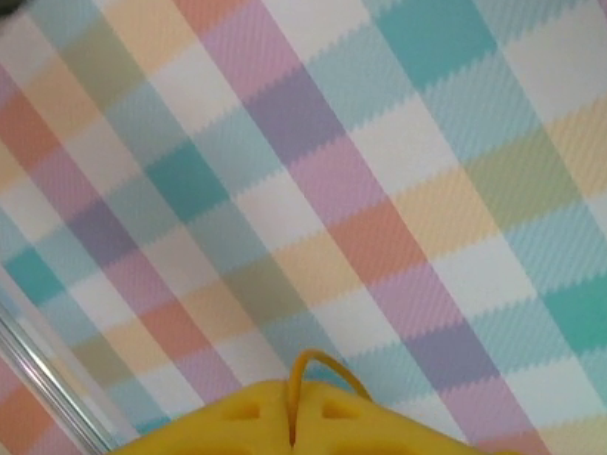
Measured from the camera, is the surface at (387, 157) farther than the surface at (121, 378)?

No

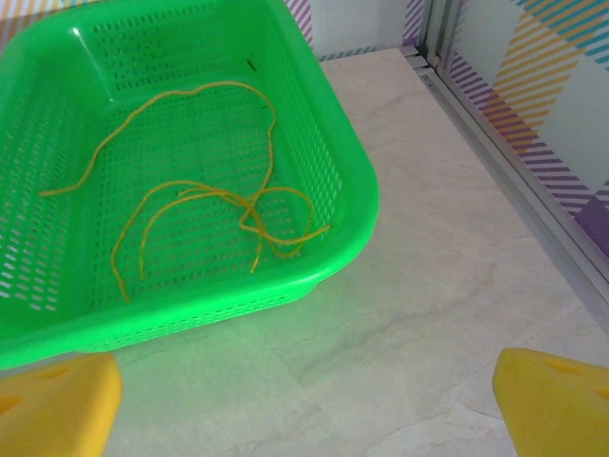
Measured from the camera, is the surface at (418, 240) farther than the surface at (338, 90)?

No

